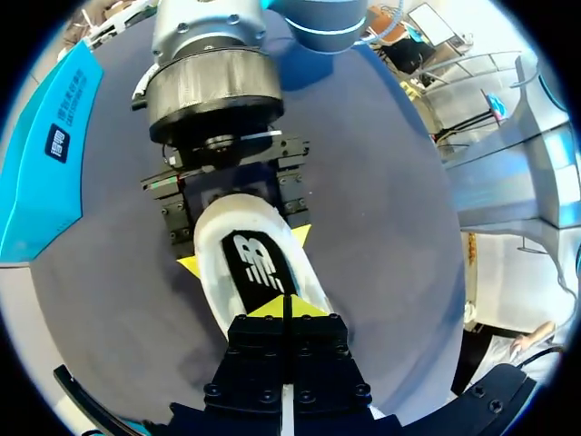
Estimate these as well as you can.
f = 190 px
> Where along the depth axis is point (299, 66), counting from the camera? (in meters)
0.244 meters or so.
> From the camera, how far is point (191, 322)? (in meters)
It's 0.184 meters away.
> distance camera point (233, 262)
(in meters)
It's roughly 0.167 meters from the lens.
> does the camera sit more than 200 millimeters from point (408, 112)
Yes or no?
Yes.
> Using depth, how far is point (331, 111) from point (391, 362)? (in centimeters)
Straight line: 42.3 centimeters.
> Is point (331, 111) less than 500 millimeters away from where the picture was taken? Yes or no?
Yes.
